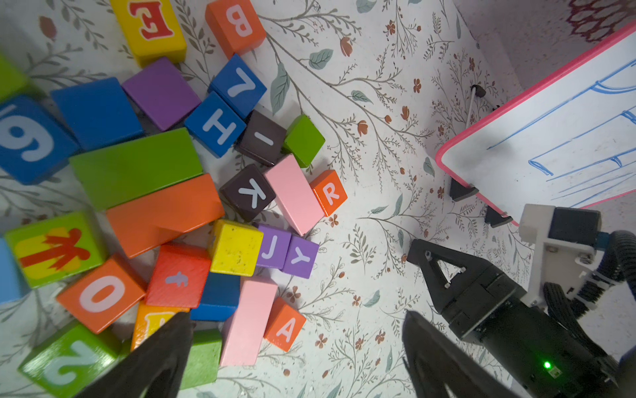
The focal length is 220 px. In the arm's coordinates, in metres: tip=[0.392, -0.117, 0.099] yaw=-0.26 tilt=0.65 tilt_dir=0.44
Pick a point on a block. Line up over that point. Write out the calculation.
Block: at (285, 325)
Going straight down, the gripper lands at: (254, 270)
Offset right in the picture ≈ 0.030 m
Offset up in the picture ≈ -0.056 m
Picture right, in the arm's axes = (cos(yaw), sin(yaw)) = (cos(-0.26), sin(-0.26)) = (0.966, -0.257)
Picture up, in the arm's axes = (-sin(yaw), cos(yaw)) = (0.257, 0.966)
Move = offset right × picture right + offset up × picture up = 0.030 × (0.966, -0.257) + (-0.056) × (0.257, 0.966) = (0.015, -0.062) m
Goal = tip + move = (0.392, -0.117) + (0.015, -0.062) = (0.407, -0.179) m
Length of the move = √(0.015² + (-0.062)²) = 0.064 m
Already lined up (within 0.02 m)? 0.064 ≥ 0.02, so no
